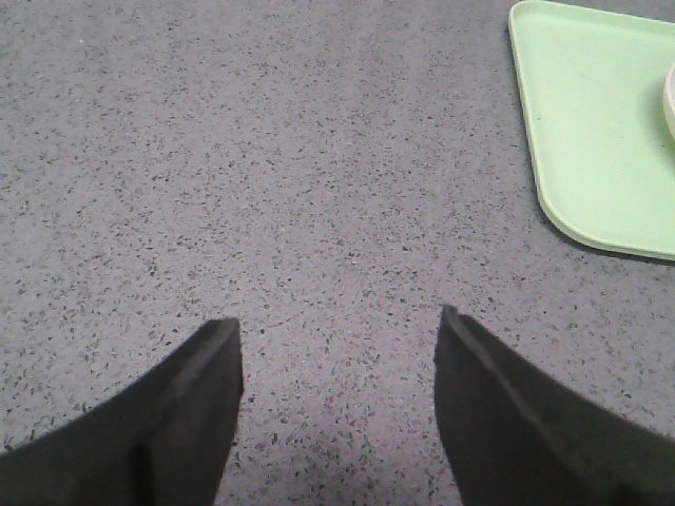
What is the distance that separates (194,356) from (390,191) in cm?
23.4

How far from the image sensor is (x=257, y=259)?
0.275 metres

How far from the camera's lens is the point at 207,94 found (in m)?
0.350

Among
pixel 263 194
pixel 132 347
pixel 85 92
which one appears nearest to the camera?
pixel 132 347

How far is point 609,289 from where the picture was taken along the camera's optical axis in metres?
0.294

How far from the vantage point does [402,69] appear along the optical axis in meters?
0.396

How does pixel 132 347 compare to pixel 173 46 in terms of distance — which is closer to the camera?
pixel 132 347

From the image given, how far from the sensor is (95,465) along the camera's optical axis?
0.064 metres

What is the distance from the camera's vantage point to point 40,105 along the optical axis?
12.78 inches

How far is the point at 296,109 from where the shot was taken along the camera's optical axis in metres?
0.353

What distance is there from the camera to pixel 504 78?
40.5 centimetres

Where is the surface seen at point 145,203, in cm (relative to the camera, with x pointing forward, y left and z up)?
(28.9, 10.8, 1.4)

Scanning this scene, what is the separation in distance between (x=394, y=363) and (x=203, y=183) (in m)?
0.150

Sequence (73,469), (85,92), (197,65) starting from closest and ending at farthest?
(73,469)
(85,92)
(197,65)

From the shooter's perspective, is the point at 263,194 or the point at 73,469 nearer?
the point at 73,469

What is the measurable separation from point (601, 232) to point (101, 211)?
0.287 m

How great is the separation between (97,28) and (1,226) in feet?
0.591

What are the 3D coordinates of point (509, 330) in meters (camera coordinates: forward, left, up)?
(0.270, -0.089, -0.052)

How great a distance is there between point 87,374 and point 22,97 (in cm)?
19.7

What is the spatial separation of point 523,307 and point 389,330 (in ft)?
0.252

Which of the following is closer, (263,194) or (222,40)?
(263,194)

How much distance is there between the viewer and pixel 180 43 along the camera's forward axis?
1.247ft

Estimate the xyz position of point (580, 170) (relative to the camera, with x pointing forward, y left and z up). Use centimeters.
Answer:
(34.9, -16.3, 4.0)
